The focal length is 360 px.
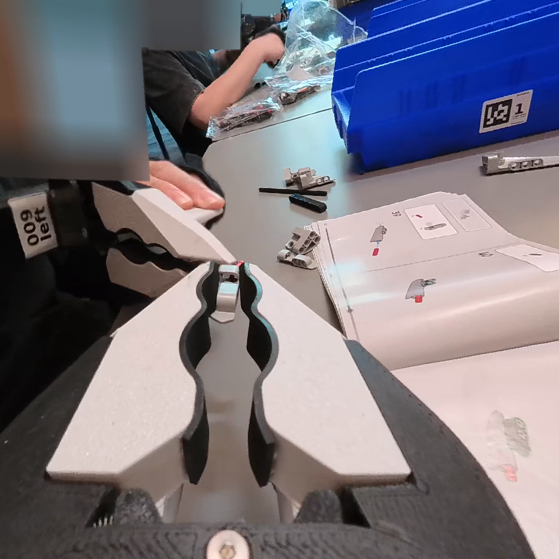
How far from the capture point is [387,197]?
1.248ft

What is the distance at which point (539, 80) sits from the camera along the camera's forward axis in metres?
0.382

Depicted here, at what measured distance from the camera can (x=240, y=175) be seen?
0.535m

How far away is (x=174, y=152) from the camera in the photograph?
3.057ft

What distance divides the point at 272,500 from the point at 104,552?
0.443ft

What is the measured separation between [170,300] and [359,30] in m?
1.028

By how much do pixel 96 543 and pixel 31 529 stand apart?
0.042ft

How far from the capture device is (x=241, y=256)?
349 mm

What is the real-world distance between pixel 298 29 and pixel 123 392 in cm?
91.8

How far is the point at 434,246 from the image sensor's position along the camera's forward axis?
0.293 metres

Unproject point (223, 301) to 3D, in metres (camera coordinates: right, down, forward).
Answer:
(-0.022, 0.009, 0.135)

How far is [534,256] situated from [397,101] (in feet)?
0.729

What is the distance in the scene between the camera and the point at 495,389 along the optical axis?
0.613 ft

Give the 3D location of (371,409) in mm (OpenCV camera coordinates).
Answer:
(18, 27, 77)

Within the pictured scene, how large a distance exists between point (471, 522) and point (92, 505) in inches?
2.36

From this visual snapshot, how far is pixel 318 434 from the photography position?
0.070 m

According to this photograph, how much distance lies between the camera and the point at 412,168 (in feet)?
1.385

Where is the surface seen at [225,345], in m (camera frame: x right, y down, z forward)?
(-0.040, 0.047, 0.252)
